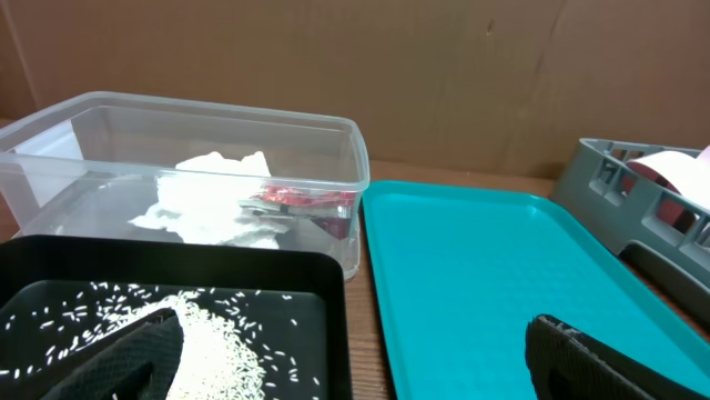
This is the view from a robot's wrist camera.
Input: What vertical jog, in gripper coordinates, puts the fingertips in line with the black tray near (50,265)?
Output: It's 10.4 centimeters down.
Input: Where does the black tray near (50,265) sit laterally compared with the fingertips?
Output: Close to 25.2 centimeters to the left.
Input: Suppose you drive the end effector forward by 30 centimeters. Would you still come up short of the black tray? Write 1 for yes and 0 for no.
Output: 0
